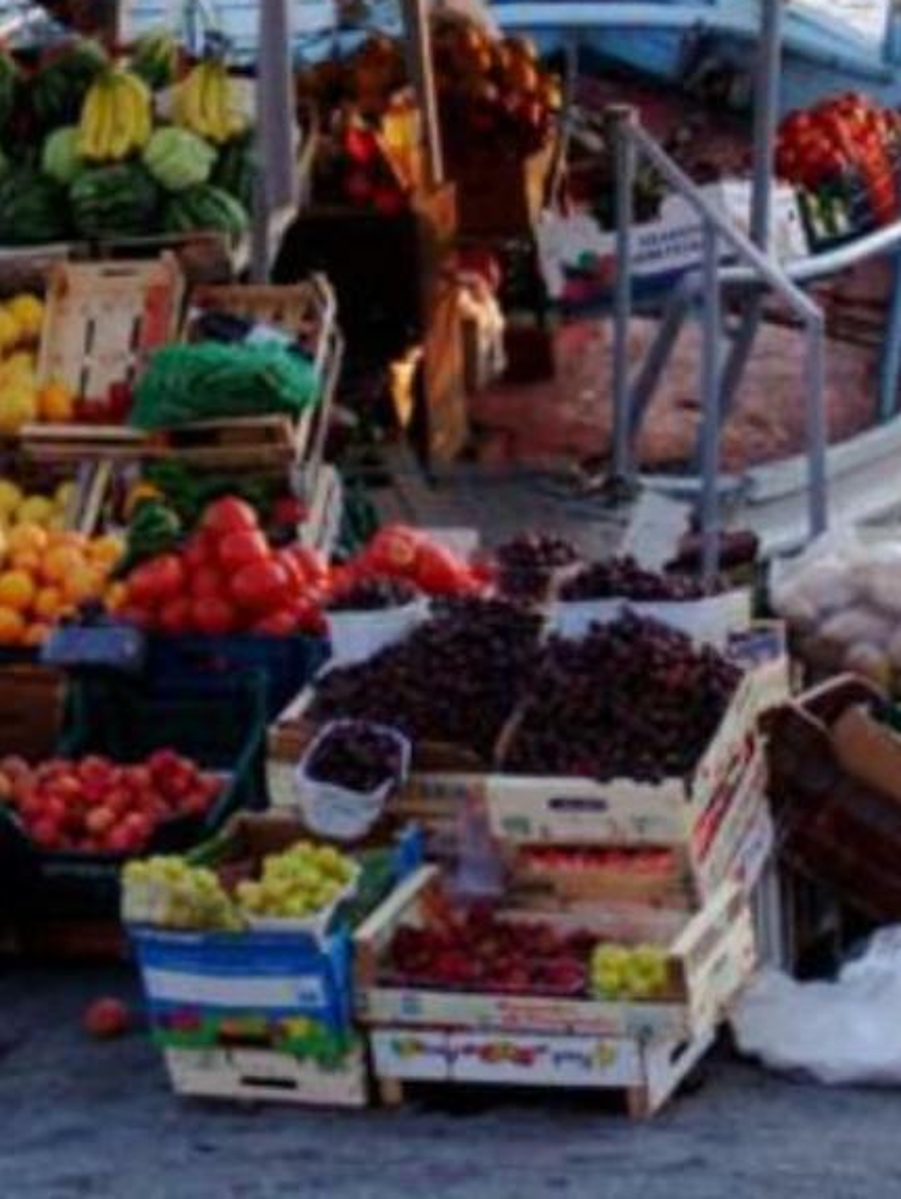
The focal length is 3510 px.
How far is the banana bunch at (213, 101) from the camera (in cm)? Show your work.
Endpoints: (169, 88), (248, 127)
Actual span ~ 31.6 cm
Span in pixels = sqrt((248 - 169)**2 + (127 - 88)**2) = 88 px
Distance from the camera = focal length * actual span / span in pixels = 3510 * 31.6 / 88 = 1260.4 cm
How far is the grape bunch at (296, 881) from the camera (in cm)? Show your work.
Endpoints: (237, 909), (354, 860)
Actual span ~ 27.7 cm
Span in pixels = sqrt((354 - 237)**2 + (909 - 860)**2) = 127 px
Distance from the camera = focal length * actual span / span in pixels = 3510 * 27.7 / 127 = 765.6 cm
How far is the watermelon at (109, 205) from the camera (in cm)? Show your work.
Endpoints: (68, 201), (162, 201)
Actual span ~ 32.8 cm
Span in pixels = 162 - 68 = 94 px
Distance from the camera = focal length * actual span / span in pixels = 3510 * 32.8 / 94 = 1224.8 cm
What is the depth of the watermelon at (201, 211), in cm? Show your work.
Endpoints: (165, 208), (248, 217)
Actual span ~ 29.1 cm
Span in pixels = sqrt((248 - 165)**2 + (217 - 208)**2) = 83 px
Distance from the camera = focal length * actual span / span in pixels = 3510 * 29.1 / 83 = 1230.6 cm
